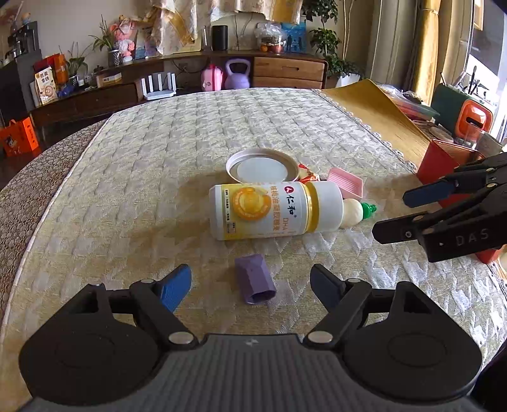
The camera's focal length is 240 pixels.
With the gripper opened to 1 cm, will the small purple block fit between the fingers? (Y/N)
N
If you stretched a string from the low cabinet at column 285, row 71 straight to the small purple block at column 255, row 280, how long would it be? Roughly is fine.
164 cm
